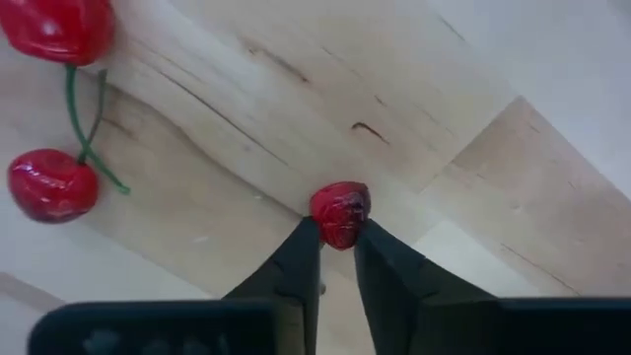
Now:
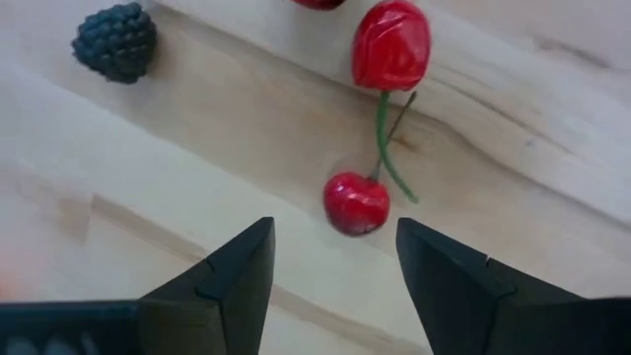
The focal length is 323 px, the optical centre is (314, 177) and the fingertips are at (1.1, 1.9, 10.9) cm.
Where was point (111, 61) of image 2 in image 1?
out of view
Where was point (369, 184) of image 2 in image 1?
[62, 166]
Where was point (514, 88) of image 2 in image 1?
[226, 88]
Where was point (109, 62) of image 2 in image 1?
out of view
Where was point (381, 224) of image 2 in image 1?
[86, 208]
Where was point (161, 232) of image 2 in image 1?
out of view
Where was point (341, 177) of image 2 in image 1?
[30, 155]
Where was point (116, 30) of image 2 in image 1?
out of view
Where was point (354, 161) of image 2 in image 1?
[66, 140]
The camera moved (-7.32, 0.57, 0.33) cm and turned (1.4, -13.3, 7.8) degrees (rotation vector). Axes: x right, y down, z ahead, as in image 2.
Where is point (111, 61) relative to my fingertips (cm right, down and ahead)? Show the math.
In image 1: out of view, so can't triangulate
Estimated depth ~ 10.3 cm
Right of the camera = (x - centre x) * depth / focal length = (111 - 314) * 10.3 / 323 = -6.5 cm
Down from the camera = (y - centre y) * depth / focal length = (61 - 177) * 10.3 / 323 = -3.7 cm
Offset = (right, down, depth) - fingertips = (-6.5, -3.7, 10.3) - (1.1, 1.9, 10.9) = (-7.6, -5.6, -0.6) cm
Between the fingers? no
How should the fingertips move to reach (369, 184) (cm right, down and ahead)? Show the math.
In image 1: (62, 166)
Lens distortion: small
With the camera's turn undone = (62, 166) rotated by (-1.4, 13.3, -7.8) degrees = (167, 200)
Parallax in x = 167 - 369 = -202 px
Pixels from centre = 167 - 314 = -147 px
Depth = (focal length * move right - pixels from centre * move ahead) / parallax = (323 * (-7.32) - (-147) * 0.33) / (-202) = (-2364.36 - (-48.51)) / (-202) = -2315.85 / (-202) = 11.5 cm
Right of the camera = (x - centre x) * depth / focal length = (369 - 314) * 11.5 / 323 = 2.0 cm
Down from the camera = (y - centre y) * depth / focal length = (184 - 177) * 11.5 / 323 = 0.2 cm
Offset = (right, down, depth) - fingertips = (2.0, 0.2, 11.5) - (1.1, 1.9, 10.9) = (0.9, -1.7, 0.6) cm
Between the fingers? maybe
